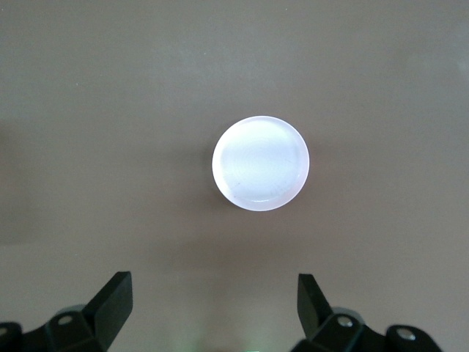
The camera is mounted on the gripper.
In the real world, how wide is the white plate seen at x=261, y=162? Roughly is fine.
~19 centimetres
